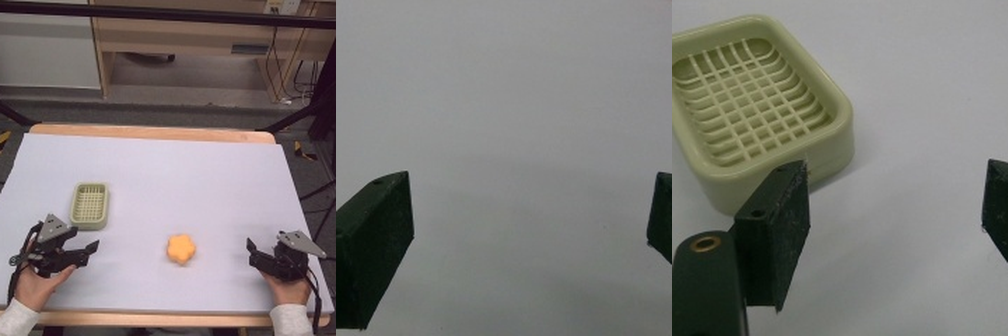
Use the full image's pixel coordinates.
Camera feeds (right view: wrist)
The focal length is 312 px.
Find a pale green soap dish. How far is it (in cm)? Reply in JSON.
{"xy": [747, 106], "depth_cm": 17.9}
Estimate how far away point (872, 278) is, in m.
0.145
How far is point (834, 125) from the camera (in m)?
0.156
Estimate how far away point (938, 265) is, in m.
0.151
